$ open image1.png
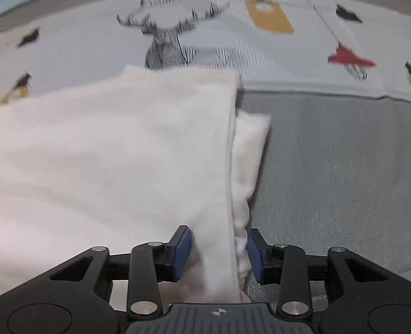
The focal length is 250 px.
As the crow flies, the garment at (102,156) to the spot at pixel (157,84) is 9.7 centimetres.
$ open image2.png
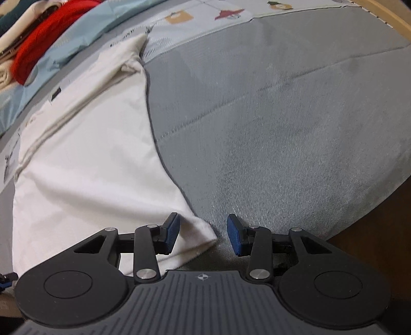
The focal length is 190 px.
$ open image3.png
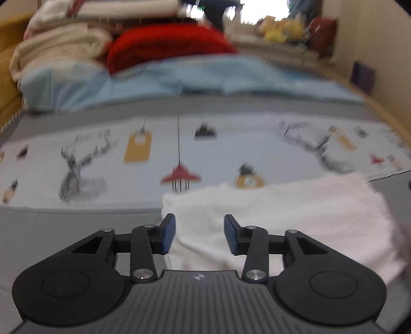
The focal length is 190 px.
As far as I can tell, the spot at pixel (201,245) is 25.9 centimetres from the camera.
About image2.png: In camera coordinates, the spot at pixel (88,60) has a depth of 46.3 centimetres.
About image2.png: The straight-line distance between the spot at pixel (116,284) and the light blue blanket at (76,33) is 93.1 centimetres.
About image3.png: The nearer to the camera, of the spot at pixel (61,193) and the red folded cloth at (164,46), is the spot at pixel (61,193).
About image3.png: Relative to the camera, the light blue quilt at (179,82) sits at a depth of 63.6 centimetres.
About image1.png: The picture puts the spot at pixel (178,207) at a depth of 19.1 centimetres.
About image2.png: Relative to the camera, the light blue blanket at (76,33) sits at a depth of 51.6 centimetres.
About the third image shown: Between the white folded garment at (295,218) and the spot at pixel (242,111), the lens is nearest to the white folded garment at (295,218).
